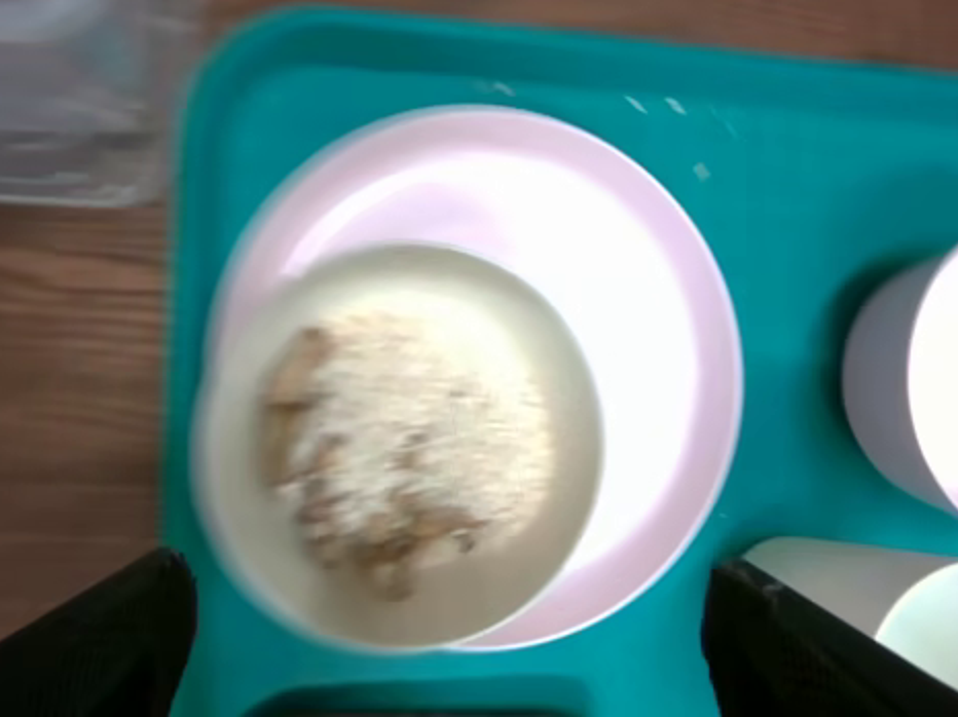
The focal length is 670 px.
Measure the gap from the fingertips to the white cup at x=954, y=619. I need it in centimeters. 19.1 centimeters.
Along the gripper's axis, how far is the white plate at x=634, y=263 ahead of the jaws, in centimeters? 16.9 centimeters.
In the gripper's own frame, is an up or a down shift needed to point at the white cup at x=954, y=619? Down.
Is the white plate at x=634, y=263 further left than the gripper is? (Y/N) N.
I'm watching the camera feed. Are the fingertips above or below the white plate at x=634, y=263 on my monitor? Below.
